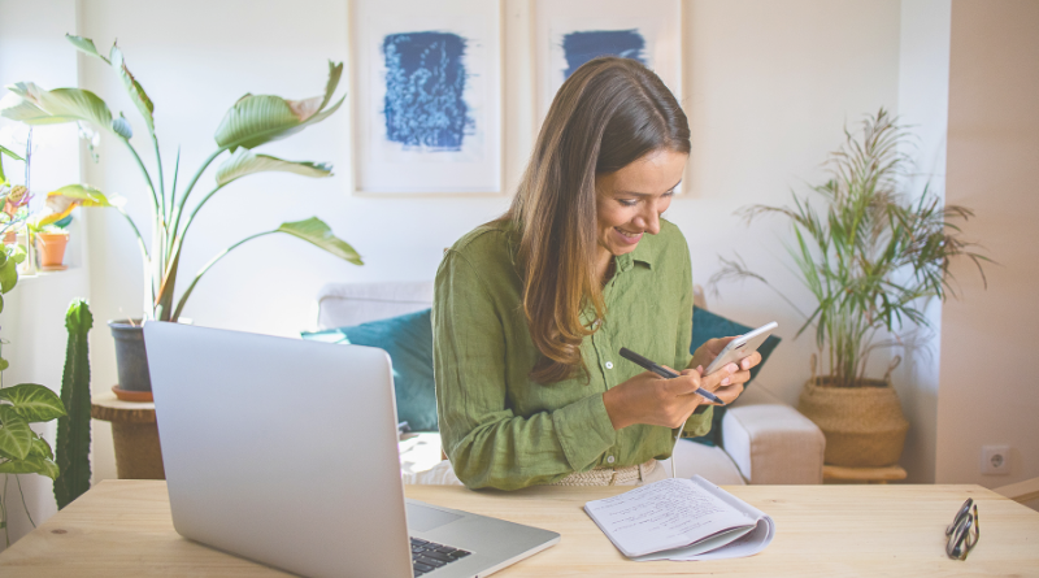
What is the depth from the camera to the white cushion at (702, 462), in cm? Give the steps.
Opposite edges: (660, 461), (741, 474)
Physical size across the line of sight ≈ 24.3 cm
Size in pixels = √((741 − 660)² + (474 − 461)²) = 82 px
Focal length ≈ 800 px
Distance = focal length × physical size ÷ size in pixels = 800 × 24.3 ÷ 82 = 237.1 cm
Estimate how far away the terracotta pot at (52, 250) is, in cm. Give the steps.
Opposite edges: (51, 232), (51, 269)
Physical size across the line of sight ≈ 12.5 cm
Size in pixels = 269 − 232 = 37 px
Distance = focal length × physical size ÷ size in pixels = 800 × 12.5 ÷ 37 = 270.3 cm
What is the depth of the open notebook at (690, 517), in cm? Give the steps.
Opposite edges: (598, 527), (765, 513)
Physical size across the line of sight ≈ 21.4 cm
Size in pixels = √((765 − 598)² + (527 − 513)²) = 168 px
Distance = focal length × physical size ÷ size in pixels = 800 × 21.4 ÷ 168 = 101.9 cm
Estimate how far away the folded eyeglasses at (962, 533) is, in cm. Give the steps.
Opposite edges: (977, 506), (946, 554)
Physical size across the line of sight ≈ 6.9 cm
Size in pixels = √((977 − 946)² + (554 − 506)²) = 57 px
Distance = focal length × physical size ÷ size in pixels = 800 × 6.9 ÷ 57 = 96.8 cm
